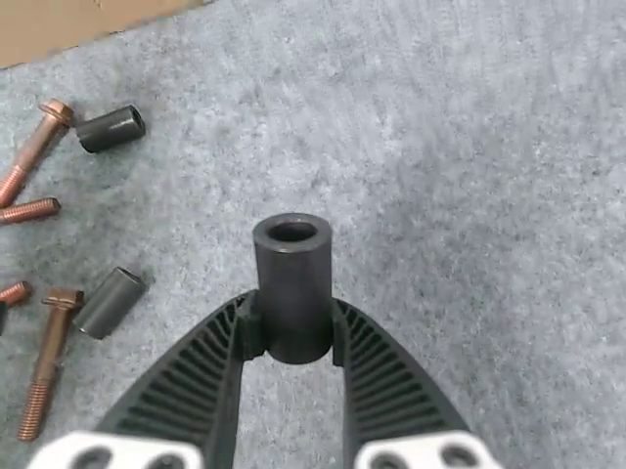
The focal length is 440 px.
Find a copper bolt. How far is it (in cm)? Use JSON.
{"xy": [64, 300], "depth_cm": 22.3}
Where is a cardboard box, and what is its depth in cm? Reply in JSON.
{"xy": [37, 28], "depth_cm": 27.3}
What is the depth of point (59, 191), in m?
0.260
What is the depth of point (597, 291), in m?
0.214
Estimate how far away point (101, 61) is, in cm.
28.8
